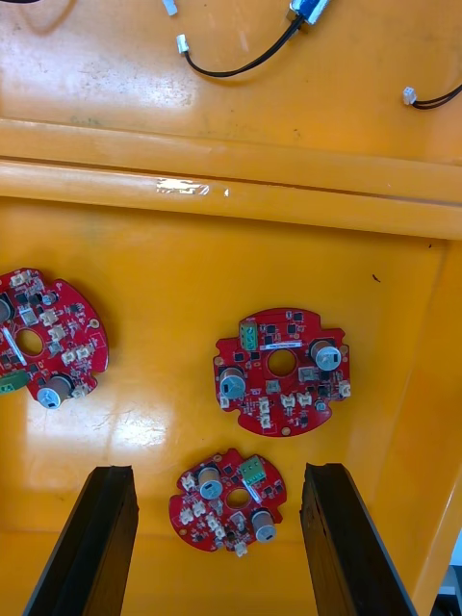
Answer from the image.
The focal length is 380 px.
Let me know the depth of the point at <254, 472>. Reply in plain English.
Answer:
Maybe 28.0 cm.
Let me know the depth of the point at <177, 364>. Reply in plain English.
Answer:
Maybe 26.1 cm.
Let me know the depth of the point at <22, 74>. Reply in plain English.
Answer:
Maybe 20.3 cm.
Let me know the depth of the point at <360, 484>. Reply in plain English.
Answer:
Maybe 30.1 cm.
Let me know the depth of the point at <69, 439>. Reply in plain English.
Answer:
Maybe 27.9 cm.
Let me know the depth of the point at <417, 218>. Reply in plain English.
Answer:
Maybe 17.0 cm.
